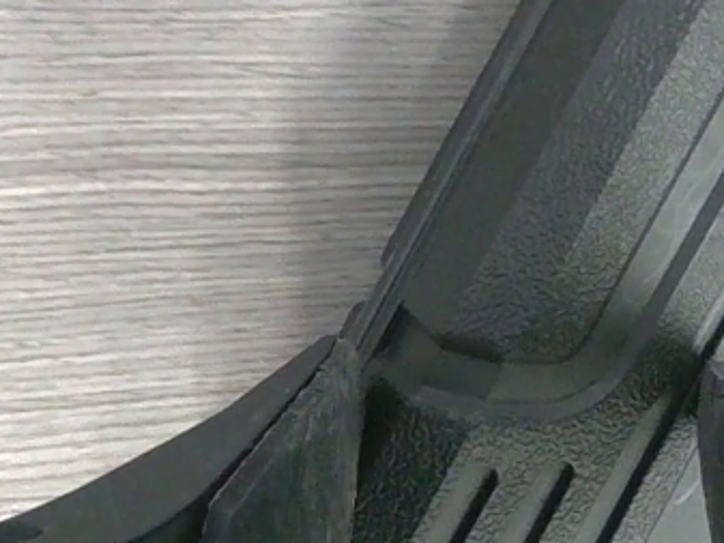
Question: Say the depth of pixel (694,348). (in cm)
Answer: ~13.8 cm

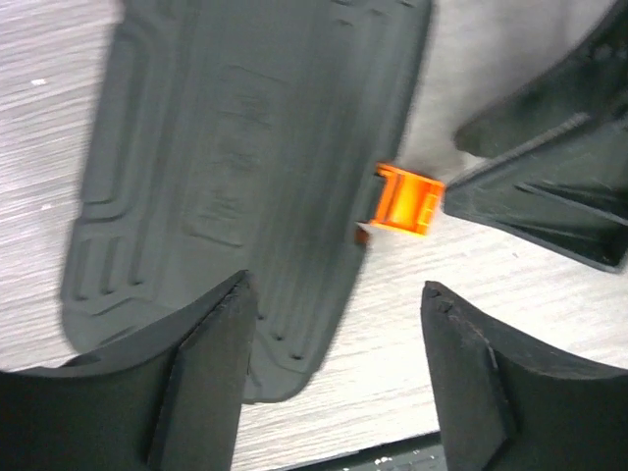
Question: Say the depth of pixel (600,123). (in cm)
Answer: ~14.7 cm

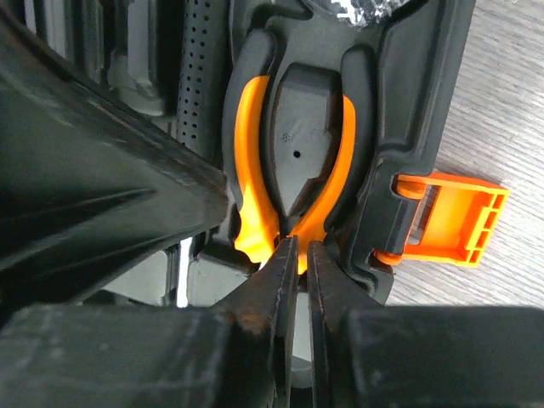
Question: Say the depth of pixel (46,291). (in cm)
Answer: ~10.1 cm

